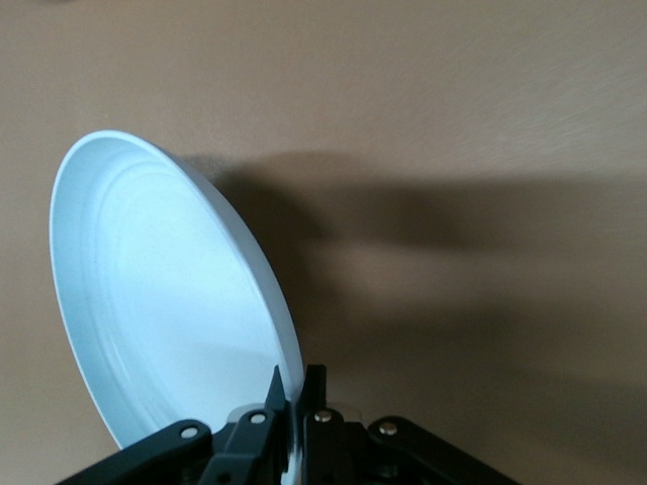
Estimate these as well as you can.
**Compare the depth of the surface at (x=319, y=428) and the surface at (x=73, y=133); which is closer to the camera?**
The surface at (x=319, y=428).

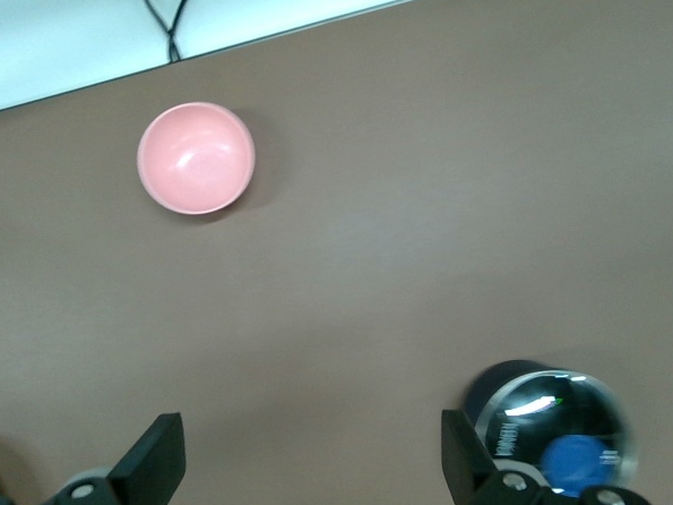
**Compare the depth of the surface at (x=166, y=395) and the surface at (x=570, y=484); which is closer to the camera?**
The surface at (x=570, y=484).

